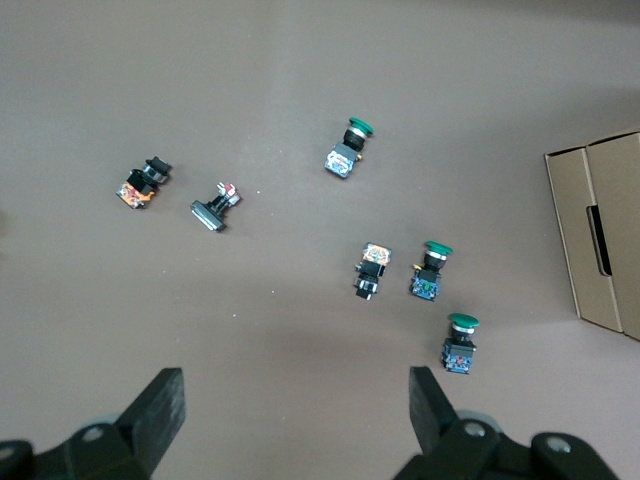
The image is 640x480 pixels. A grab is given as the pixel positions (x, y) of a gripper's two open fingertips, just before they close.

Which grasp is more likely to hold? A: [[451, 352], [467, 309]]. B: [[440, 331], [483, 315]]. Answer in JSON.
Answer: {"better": "B", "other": "finger_hits_object"}

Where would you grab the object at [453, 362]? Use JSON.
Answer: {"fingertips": [[438, 337], [477, 345]]}

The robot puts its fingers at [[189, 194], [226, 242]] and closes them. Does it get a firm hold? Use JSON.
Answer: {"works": true}

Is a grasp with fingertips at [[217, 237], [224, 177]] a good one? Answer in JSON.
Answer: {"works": true}

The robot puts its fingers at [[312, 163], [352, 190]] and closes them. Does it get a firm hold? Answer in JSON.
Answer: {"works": false, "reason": "slips"}

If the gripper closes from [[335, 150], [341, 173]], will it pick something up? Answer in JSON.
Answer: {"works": false, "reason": "too_narrow"}

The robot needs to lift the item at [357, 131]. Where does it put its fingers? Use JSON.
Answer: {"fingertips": [[331, 139], [368, 160]]}

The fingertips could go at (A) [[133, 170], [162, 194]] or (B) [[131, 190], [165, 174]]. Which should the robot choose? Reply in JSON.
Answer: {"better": "A", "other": "too_narrow"}

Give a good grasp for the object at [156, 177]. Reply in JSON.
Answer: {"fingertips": [[136, 162], [166, 194]]}

